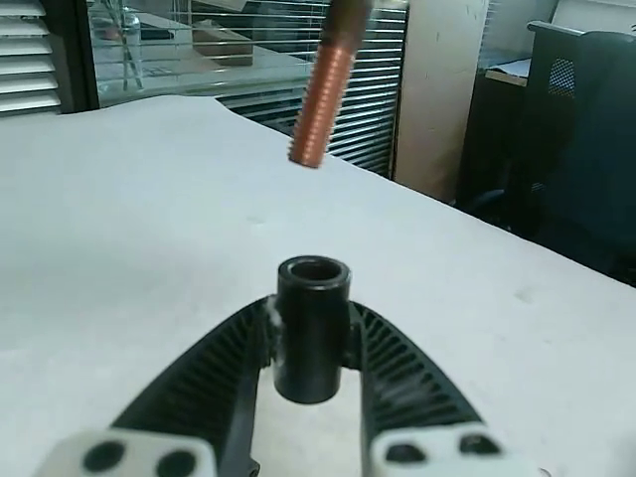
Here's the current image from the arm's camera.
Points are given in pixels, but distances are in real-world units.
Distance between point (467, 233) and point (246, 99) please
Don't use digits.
five hundred fifty-nine millimetres
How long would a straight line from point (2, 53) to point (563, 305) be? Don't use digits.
six hundred sixty-six millimetres
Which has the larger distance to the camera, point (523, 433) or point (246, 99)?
point (246, 99)
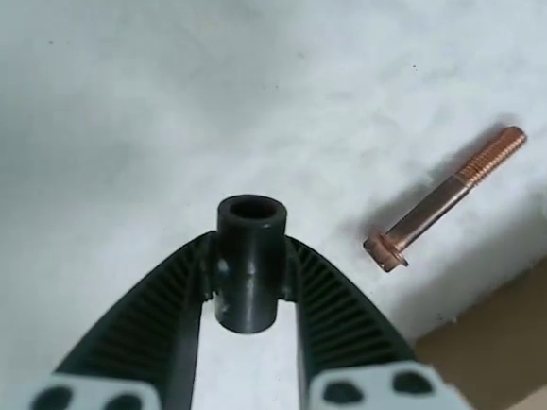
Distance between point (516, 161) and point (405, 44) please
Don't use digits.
sixty-four millimetres
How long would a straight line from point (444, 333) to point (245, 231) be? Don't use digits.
one hundred twenty-two millimetres
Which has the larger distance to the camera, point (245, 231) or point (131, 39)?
point (131, 39)
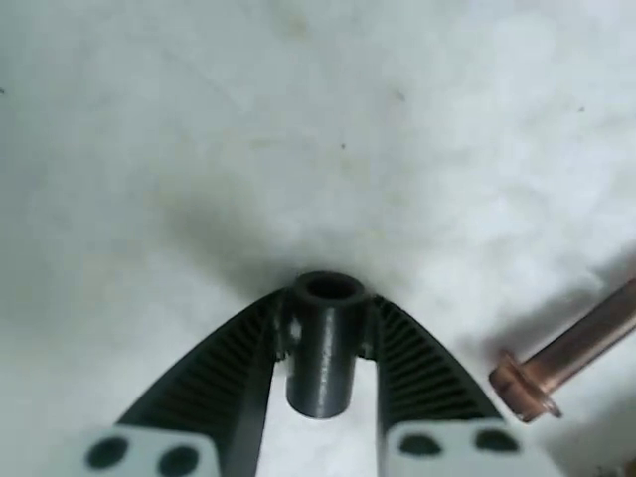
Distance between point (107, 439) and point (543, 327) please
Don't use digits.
one hundred millimetres
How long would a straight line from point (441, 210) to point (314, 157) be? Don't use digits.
thirty-one millimetres
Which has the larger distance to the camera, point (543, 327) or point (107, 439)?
point (543, 327)
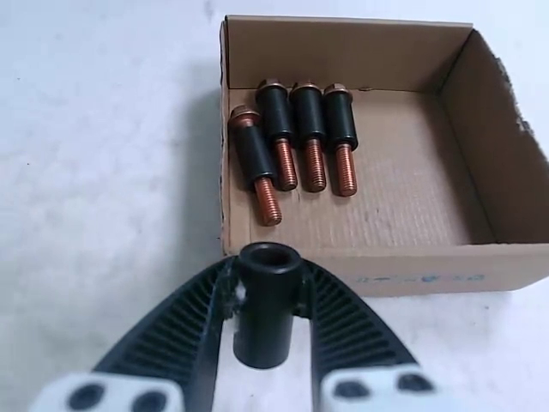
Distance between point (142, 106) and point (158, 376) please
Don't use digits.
two hundred millimetres
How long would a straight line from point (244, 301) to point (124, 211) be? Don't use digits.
one hundred fifteen millimetres
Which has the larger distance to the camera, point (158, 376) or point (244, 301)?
point (244, 301)
